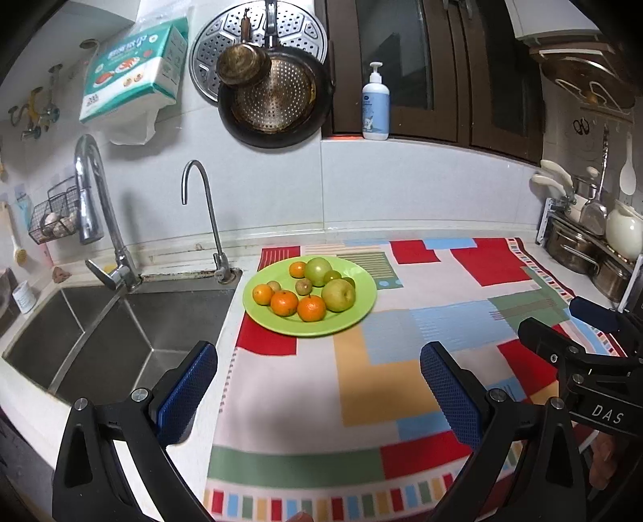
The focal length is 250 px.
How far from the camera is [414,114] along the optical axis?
485 millimetres

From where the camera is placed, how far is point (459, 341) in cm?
30.5

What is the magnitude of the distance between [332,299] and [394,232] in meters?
0.29

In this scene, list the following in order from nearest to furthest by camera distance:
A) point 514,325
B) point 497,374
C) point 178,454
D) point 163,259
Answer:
point 178,454 → point 497,374 → point 514,325 → point 163,259

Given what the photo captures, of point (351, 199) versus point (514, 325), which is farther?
point (351, 199)

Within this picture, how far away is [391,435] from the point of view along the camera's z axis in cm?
20.4

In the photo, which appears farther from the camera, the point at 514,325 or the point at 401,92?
the point at 401,92

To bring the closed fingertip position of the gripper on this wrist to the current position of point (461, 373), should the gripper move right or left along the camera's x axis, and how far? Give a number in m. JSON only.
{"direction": "right", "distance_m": 0.054}

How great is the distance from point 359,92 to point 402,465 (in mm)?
668

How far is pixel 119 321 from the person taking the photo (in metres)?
0.45

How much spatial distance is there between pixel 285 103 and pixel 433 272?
440 mm

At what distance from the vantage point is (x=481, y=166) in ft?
1.60

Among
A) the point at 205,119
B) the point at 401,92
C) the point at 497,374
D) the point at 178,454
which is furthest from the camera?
the point at 401,92

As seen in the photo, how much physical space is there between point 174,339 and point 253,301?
317 millimetres

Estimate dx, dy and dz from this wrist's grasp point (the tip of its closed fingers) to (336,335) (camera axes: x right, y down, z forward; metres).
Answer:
(0.026, 0.052, 0.205)

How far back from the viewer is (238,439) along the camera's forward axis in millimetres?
198

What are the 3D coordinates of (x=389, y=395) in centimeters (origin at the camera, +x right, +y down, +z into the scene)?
(8.0, 13.8, 24.7)

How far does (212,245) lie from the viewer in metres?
0.55

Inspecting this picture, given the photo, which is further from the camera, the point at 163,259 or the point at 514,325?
the point at 163,259

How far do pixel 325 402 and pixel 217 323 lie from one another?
26.8 centimetres

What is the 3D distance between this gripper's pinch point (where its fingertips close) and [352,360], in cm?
18.7

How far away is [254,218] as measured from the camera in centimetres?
54.3

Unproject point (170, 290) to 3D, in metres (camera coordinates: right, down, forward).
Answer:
(-0.335, 0.040, 0.488)

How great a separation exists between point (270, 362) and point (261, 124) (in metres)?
0.41

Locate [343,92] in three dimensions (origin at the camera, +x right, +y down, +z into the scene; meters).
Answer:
(0.058, -0.418, 0.458)

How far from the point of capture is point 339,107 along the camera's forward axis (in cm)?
47.9

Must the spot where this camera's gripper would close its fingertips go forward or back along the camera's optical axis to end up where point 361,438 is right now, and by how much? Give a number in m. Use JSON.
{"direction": "forward", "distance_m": 0.074}
